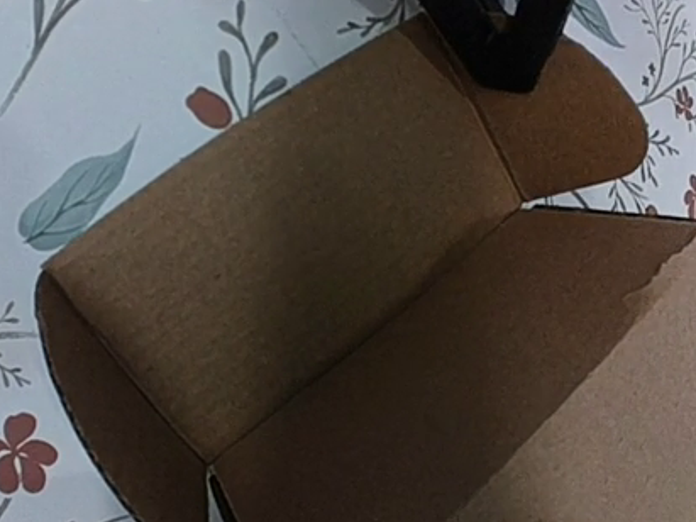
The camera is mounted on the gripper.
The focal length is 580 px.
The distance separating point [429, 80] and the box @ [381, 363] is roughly 6.8 cm.
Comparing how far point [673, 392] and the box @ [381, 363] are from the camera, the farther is the box @ [381, 363].
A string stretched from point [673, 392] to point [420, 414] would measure 5.0 cm.
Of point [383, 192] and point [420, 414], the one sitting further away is point [383, 192].
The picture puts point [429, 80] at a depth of 13.4 cm.
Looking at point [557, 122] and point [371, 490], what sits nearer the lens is point [371, 490].
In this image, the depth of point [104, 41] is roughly 10.6 cm.
